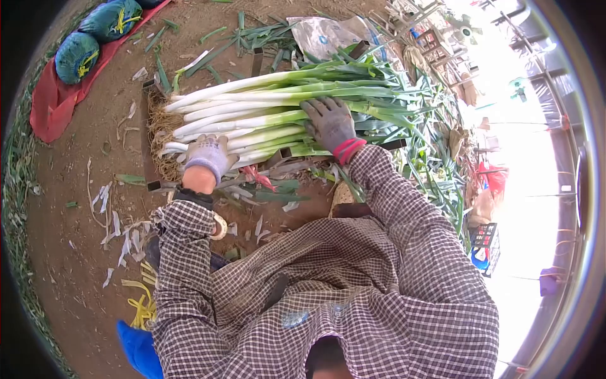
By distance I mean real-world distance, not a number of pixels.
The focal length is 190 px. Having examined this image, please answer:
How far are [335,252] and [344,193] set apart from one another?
324 mm

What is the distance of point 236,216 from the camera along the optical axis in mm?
752

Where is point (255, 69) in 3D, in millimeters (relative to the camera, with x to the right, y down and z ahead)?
(-115, -343, 461)

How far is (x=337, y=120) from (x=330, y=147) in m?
0.06

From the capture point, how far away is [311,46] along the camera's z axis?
84.9cm

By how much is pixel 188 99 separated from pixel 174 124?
0.242 ft

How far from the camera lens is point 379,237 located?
0.49 metres

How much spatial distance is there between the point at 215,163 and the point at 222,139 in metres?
0.08

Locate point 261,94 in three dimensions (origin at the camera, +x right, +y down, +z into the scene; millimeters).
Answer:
(-85, -235, 425)

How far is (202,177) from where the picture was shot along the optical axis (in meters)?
0.26

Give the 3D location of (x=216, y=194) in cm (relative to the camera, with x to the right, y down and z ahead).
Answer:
(-30.8, 1.1, 70.6)

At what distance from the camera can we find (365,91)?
400 mm

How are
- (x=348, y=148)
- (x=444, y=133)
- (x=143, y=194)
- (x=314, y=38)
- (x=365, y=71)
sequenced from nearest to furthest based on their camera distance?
(x=348, y=148), (x=365, y=71), (x=143, y=194), (x=314, y=38), (x=444, y=133)

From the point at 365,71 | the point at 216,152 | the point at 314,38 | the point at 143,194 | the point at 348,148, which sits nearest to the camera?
the point at 216,152

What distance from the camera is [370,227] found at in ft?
1.77

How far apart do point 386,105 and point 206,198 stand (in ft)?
1.68

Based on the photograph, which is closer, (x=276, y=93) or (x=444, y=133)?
(x=276, y=93)

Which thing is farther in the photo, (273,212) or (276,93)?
(273,212)

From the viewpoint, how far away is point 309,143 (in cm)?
52.9

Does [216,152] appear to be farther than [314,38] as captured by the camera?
No

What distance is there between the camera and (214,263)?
0.33 meters

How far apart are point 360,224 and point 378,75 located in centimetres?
47.8

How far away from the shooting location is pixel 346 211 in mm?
765
